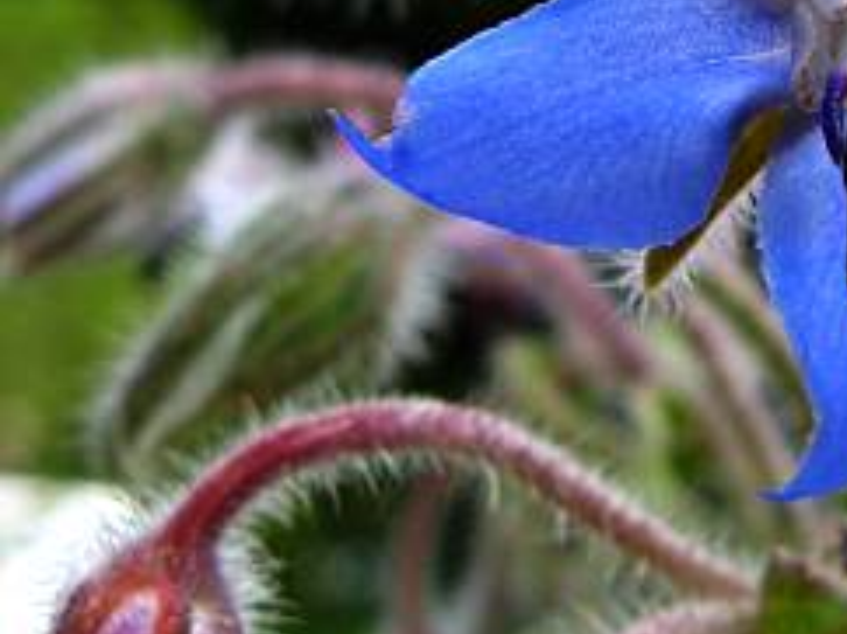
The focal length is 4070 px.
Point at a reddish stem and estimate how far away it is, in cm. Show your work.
Pixel: (446, 443)
Endpoints: (229, 450), (747, 576)
Apparent size = √((747 − 229)² + (576 − 450)²) = 533 px
Real size ≈ 1.4 cm
Depth = focal length × real size / apparent size = 4070 × 1.4 / 533 = 10.7 cm
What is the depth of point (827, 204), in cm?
9.2
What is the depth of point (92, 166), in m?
0.147
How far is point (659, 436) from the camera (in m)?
0.136
